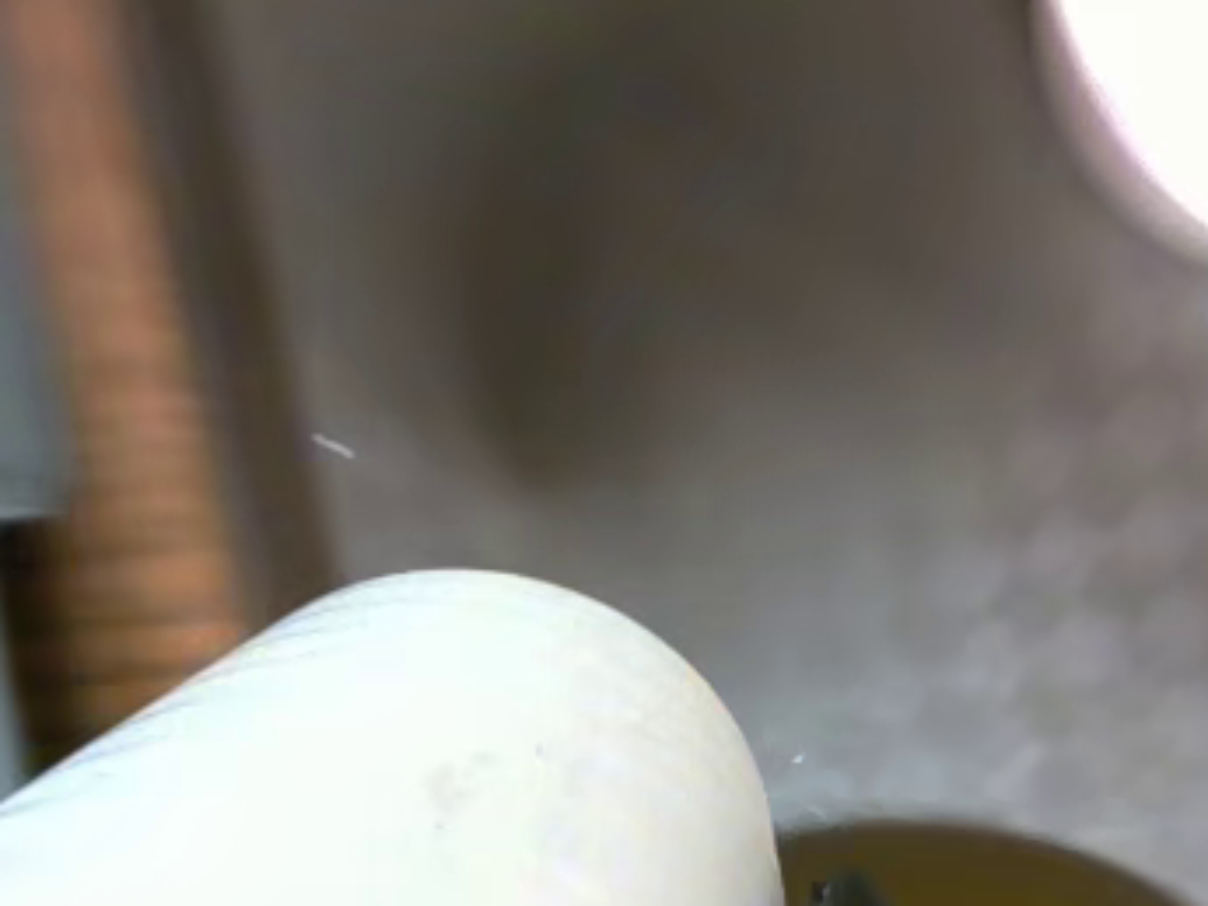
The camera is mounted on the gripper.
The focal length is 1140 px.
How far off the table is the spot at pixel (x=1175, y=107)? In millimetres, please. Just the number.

41

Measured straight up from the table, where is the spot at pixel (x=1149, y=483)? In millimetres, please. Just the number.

0

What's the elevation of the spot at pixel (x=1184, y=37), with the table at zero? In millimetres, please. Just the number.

42

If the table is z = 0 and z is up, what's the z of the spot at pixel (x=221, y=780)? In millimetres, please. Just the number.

136

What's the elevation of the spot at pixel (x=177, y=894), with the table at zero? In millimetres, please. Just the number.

145

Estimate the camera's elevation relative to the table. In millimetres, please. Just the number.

205

